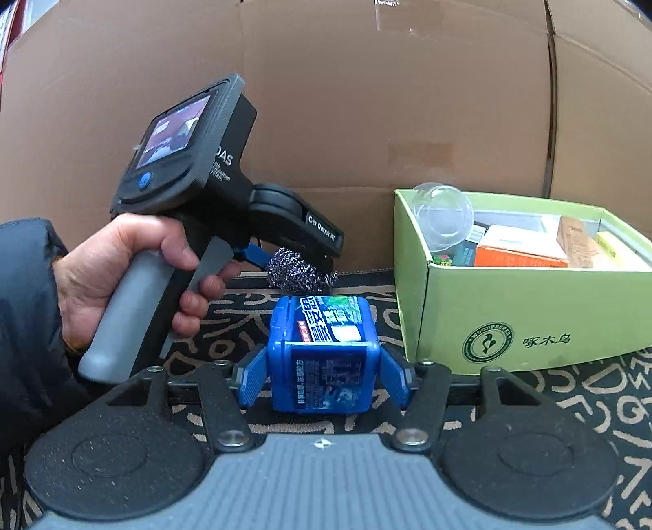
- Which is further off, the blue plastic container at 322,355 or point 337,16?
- point 337,16
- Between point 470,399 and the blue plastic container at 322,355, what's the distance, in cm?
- about 6.0 centimeters
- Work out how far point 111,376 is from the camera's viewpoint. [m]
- about 0.109 meters
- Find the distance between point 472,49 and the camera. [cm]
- about 19.7 centimeters
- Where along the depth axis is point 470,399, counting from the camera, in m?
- about 0.081 meters
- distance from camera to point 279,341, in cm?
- about 12.2 centimeters
